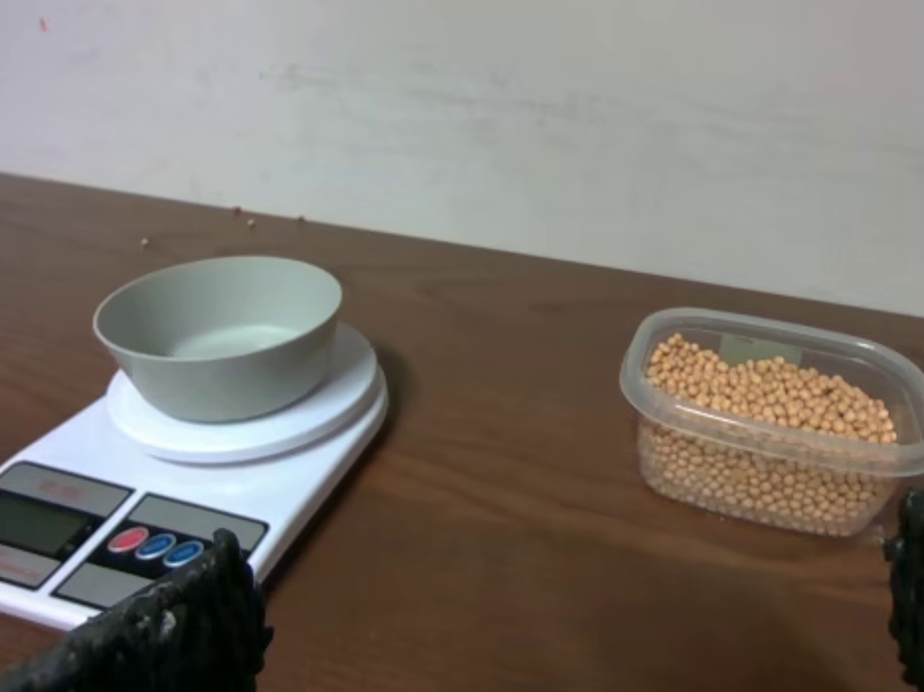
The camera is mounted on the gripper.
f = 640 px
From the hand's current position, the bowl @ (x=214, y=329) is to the left.
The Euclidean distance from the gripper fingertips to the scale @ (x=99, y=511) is 0.29 meters.
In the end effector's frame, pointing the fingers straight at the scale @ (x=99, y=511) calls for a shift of 0.21 meters to the left and 0.12 meters down.
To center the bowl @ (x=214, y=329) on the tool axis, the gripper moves 0.21 meters to the left and 0.08 meters down.
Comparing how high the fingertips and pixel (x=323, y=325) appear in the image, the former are lower.
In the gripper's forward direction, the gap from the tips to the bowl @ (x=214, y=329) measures 0.28 meters.
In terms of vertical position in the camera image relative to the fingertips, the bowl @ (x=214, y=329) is further up.
